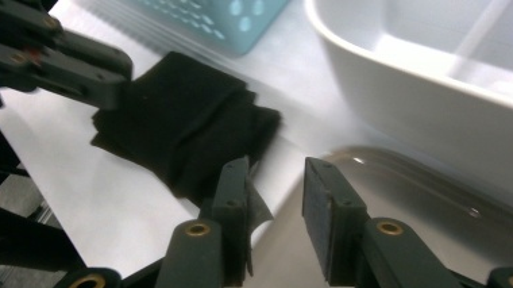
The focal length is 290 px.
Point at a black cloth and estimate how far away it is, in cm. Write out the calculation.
Location: (188, 123)
Endpoints: (155, 172), (218, 70)
Size in pixels = √((218 − 155)² + (172 − 70)²) = 120 px
True size ≈ 8.7 cm
Depth = focal length × true size ÷ size in pixels = 290 × 8.7 ÷ 120 = 21.0 cm
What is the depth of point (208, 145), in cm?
19.2
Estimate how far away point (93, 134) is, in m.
0.268
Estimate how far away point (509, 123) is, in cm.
8.2
